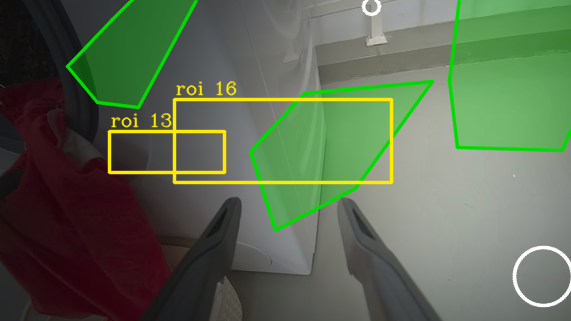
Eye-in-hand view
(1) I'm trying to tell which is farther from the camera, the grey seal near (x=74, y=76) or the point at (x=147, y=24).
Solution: the grey seal near (x=74, y=76)
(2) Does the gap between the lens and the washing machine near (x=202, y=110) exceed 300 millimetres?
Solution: no
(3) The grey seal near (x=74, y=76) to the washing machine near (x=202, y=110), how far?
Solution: around 133 millimetres
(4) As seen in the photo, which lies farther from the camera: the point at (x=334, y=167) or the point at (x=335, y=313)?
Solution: the point at (x=334, y=167)
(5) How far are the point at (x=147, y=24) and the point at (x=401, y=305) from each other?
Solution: around 209 millimetres
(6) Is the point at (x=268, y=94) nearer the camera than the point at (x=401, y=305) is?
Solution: no
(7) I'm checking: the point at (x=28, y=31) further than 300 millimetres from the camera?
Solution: yes
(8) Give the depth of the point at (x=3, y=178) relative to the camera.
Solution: around 228 millimetres
